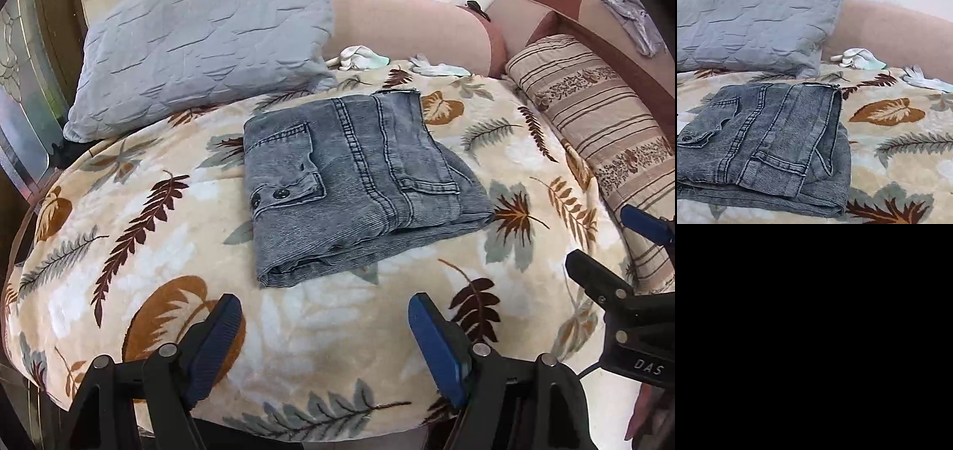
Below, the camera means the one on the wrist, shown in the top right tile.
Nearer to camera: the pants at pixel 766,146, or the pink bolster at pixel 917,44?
the pants
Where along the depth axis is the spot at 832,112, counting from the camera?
31.1 cm
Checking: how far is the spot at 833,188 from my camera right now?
23.6 cm
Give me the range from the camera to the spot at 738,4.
55.5 cm
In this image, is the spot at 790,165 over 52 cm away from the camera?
no
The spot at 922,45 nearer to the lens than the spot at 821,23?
no
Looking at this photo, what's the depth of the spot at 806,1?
54.7 cm
